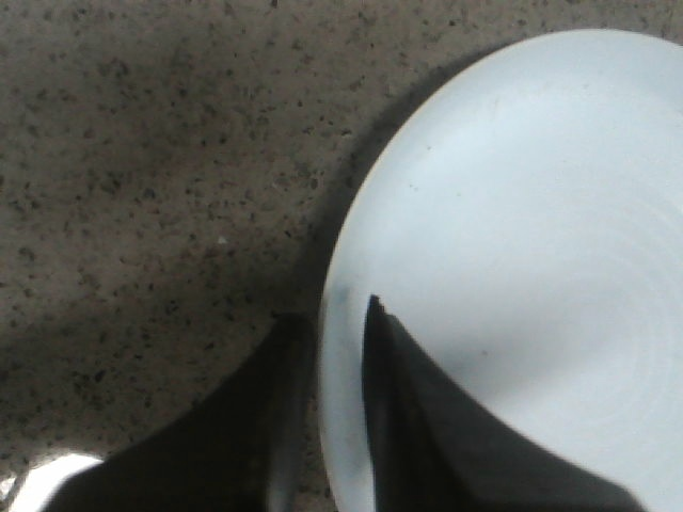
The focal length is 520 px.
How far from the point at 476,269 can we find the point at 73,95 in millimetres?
117

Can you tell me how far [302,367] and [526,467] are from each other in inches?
2.38

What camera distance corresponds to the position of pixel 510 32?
0.545ft

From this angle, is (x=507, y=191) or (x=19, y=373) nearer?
(x=19, y=373)

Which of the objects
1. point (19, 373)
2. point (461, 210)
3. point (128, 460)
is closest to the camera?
point (128, 460)

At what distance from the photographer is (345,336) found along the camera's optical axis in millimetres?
137

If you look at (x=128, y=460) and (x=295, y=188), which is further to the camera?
(x=295, y=188)

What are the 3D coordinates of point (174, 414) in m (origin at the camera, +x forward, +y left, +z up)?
(0.132, 0.042, -0.046)

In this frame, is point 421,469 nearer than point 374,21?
Yes

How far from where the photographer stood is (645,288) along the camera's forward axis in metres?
0.167

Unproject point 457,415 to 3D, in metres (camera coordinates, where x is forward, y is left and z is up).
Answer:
(0.079, -0.017, -0.028)

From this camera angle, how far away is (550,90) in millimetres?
156

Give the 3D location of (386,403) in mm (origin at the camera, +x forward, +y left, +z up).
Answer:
(105, -9, -34)

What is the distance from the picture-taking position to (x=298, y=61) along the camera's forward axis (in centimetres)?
14.8

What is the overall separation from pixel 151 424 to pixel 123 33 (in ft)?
0.328

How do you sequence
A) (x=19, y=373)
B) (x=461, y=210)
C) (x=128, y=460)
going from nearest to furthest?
(x=128, y=460), (x=19, y=373), (x=461, y=210)

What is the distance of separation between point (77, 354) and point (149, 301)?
20mm

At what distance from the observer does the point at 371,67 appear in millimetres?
153

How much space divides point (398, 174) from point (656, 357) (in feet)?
0.338

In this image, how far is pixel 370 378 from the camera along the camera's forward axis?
0.409 ft

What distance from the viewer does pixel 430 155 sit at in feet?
0.479

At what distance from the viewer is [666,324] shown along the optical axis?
0.168 m

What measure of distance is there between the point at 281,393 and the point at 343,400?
47 mm
